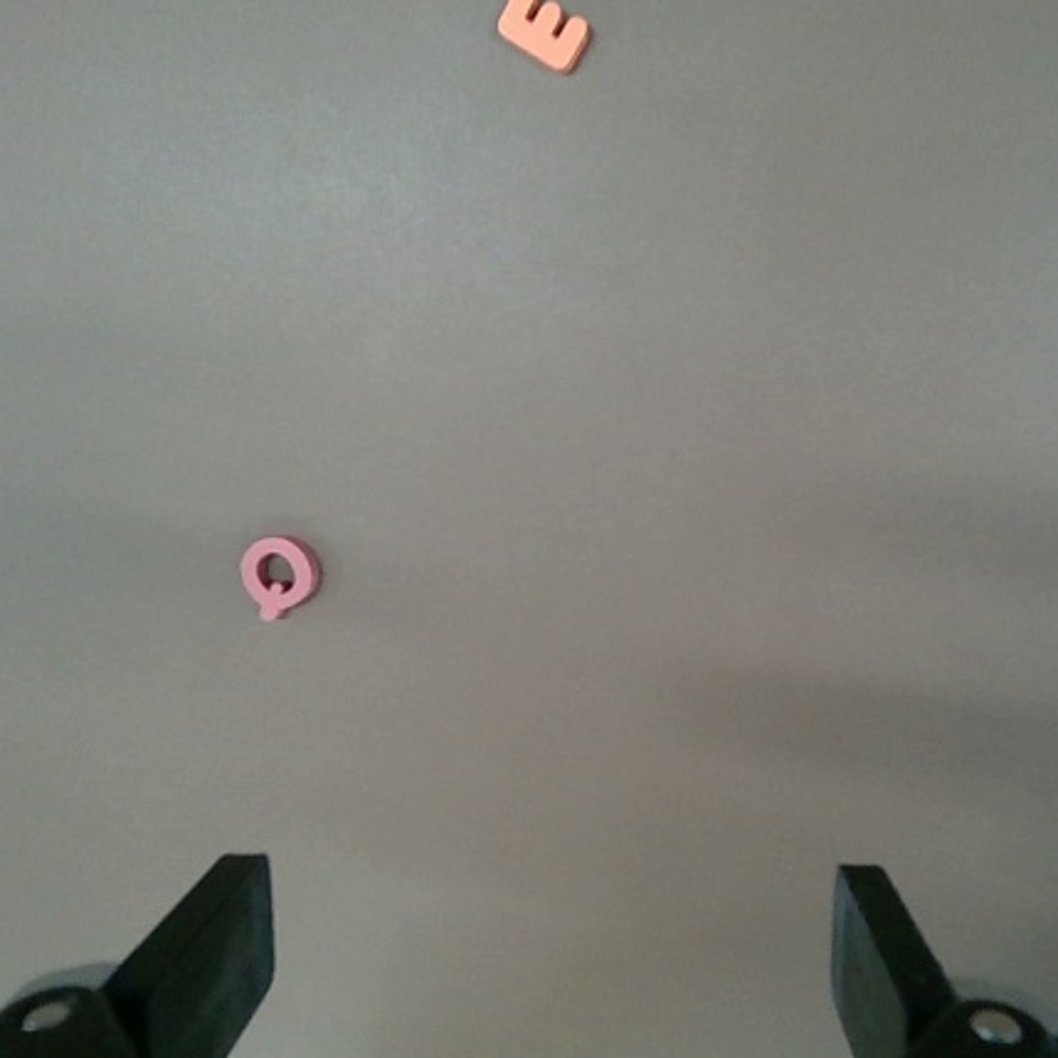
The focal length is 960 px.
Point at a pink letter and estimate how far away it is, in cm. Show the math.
Pixel: (277, 573)
Endpoints: (248, 589), (317, 555)
Apparent size = sqrt((317 - 248)^2 + (589 - 555)^2) = 77 px
Actual size ≈ 3.5 cm
Distance from the camera = focal length * actual size / apparent size = 960 * 3.5 / 77 = 43.6 cm
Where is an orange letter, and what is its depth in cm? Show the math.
Pixel: (546, 28)
Endpoints: (506, 5), (581, 53)
Apparent size = sqrt((581 - 506)^2 + (53 - 5)^2) = 89 px
Actual size ≈ 3.4 cm
Distance from the camera = focal length * actual size / apparent size = 960 * 3.4 / 89 = 36.7 cm
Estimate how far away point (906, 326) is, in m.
0.38
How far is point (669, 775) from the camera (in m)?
0.43
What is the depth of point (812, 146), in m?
0.37
